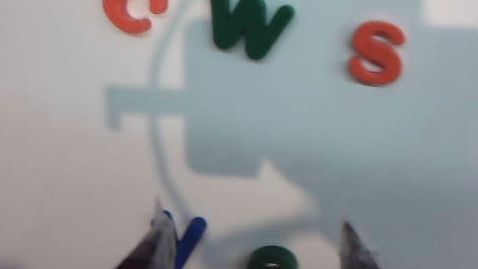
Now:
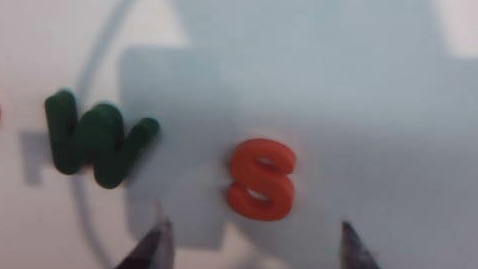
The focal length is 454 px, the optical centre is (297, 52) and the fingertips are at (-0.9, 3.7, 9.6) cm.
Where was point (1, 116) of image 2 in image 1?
[168, 6]
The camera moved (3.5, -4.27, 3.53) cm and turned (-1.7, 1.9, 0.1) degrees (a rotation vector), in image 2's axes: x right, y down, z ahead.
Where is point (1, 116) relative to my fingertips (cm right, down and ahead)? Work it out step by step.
Match in image 1: (168, 6)
Lens distortion: small
Without the rotation = (168, 6) rotated by (1.7, -1.9, -0.1) degrees = (151, -8)
Disparity in x = 151 - 1 = 150 px
Pixels from centre = 151 - 297 = -146 px
Depth = (focal length × move right - pixels from centre × move ahead) / disparity = (454 × 3.5 - (-146) × 3.53) / 150 = (1589 - (-515.38)) / 150 = 2104.38 / 150 = 14.0 cm
Right of the camera = (x - centre x) × depth / focal length = (1 - 297) × 14.0 / 454 = -9.1 cm
Down from the camera = (y - centre y) × depth / focal length = (116 - 52) × 14.0 / 454 = 2.0 cm
Offset = (right, down, depth) - fingertips = (-9.1, 2.0, 14.0) - (-0.9, 3.7, 9.6) = (-8.2, -1.7, 4.4) cm
Would the fingertips close on that exact spot? no
